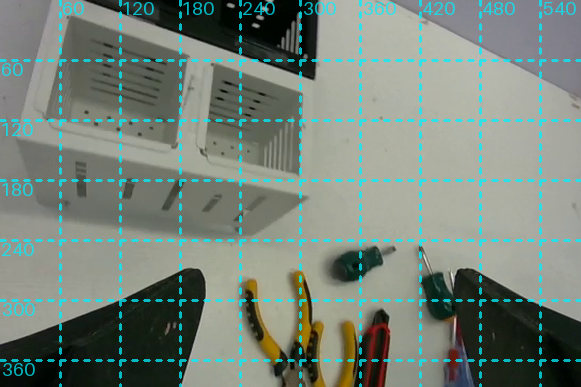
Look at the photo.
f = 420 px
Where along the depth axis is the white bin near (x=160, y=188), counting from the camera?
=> 0.298 m
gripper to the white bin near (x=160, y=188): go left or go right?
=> left
